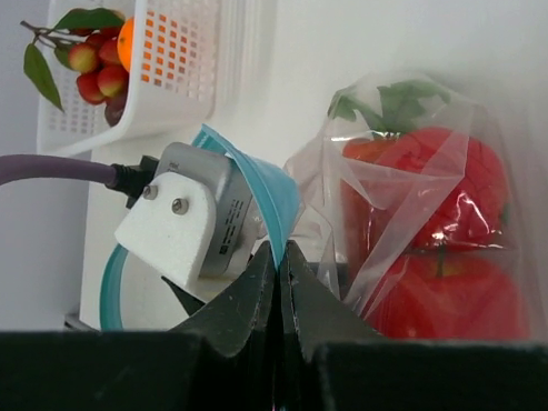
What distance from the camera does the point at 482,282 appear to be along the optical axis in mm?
201

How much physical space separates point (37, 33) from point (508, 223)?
591mm

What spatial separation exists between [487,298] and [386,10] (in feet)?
0.673

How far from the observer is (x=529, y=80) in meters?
0.222

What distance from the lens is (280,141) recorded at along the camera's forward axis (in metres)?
0.377

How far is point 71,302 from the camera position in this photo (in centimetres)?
82.2

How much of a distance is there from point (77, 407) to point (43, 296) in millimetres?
870

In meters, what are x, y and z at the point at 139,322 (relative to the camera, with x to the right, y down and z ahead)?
(-0.174, 0.151, 0.574)

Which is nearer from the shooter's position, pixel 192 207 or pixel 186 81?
pixel 192 207

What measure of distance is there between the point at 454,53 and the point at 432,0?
4.2cm

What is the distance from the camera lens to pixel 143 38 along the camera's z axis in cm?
37.2

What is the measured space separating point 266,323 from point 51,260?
821mm

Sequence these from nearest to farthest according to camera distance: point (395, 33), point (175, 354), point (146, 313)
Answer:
point (175, 354) < point (395, 33) < point (146, 313)

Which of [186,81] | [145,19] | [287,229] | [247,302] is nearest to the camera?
[247,302]

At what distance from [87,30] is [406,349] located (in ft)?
2.058

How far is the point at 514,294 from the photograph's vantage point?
0.206m

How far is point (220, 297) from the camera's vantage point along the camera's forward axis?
9.6 centimetres

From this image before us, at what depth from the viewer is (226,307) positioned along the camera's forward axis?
90mm

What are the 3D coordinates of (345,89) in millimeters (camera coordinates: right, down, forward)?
(53, -87, 320)

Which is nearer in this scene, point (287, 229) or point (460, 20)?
point (287, 229)

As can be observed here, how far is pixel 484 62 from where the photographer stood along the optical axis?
0.241m

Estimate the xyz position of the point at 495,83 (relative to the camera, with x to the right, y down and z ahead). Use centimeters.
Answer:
(12.4, -6.8, 23.6)
